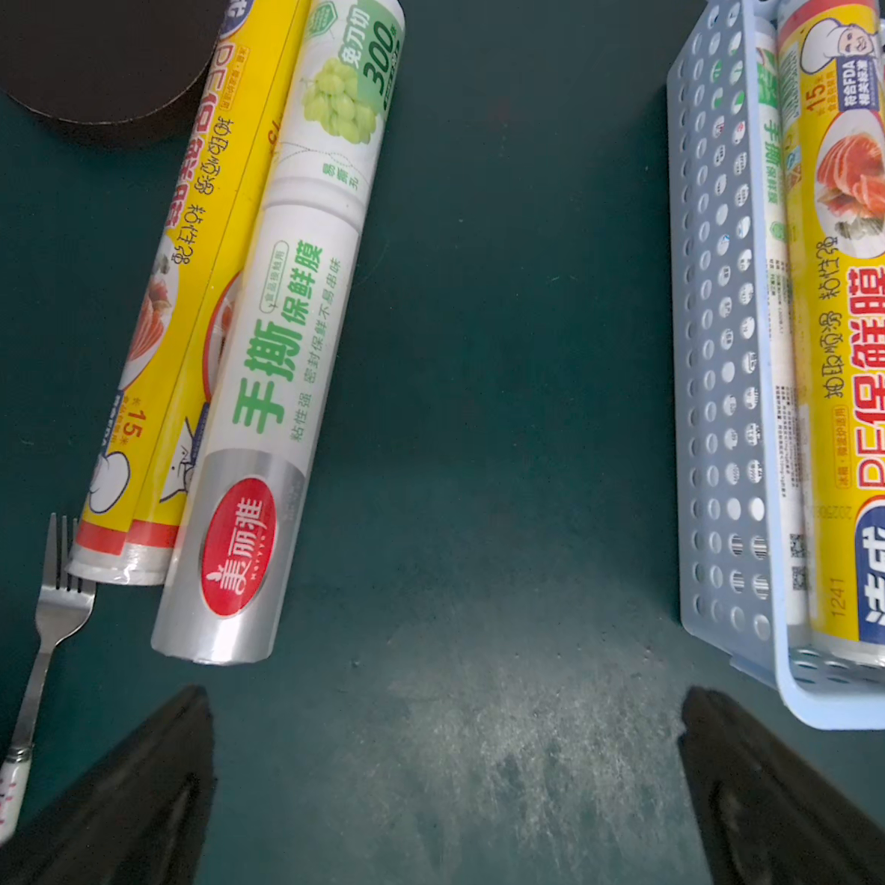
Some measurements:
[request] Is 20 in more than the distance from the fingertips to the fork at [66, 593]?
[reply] yes
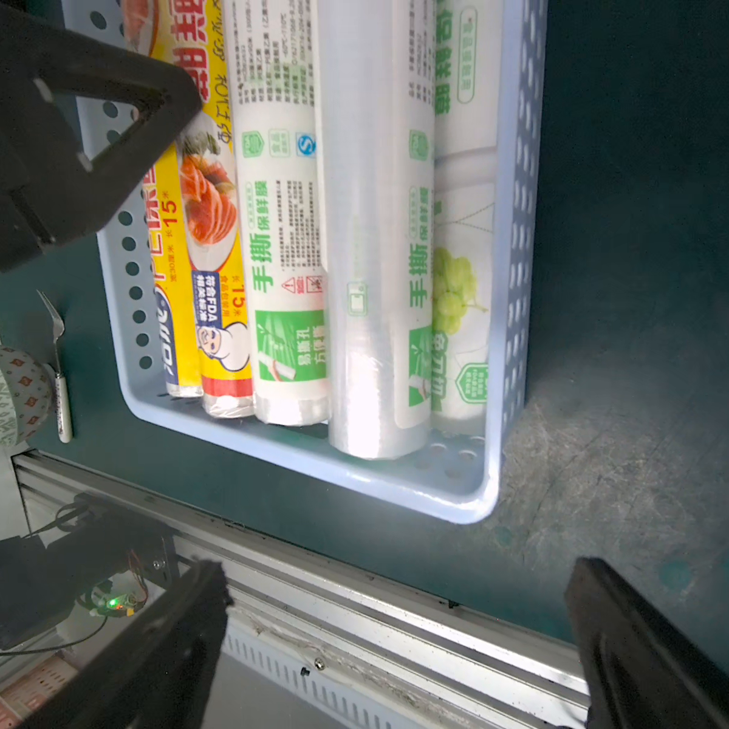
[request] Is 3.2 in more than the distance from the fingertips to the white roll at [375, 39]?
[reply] no
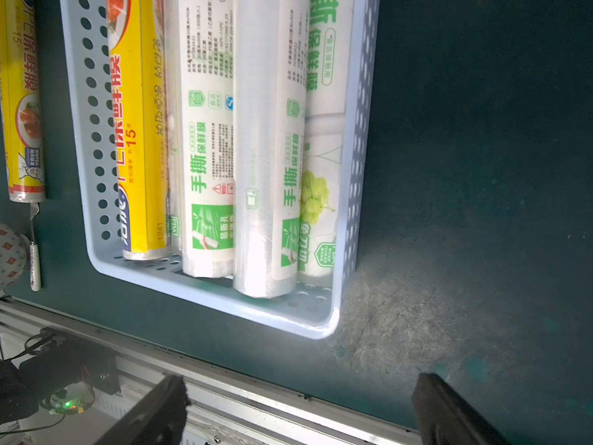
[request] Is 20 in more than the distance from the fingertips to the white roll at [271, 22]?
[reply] yes
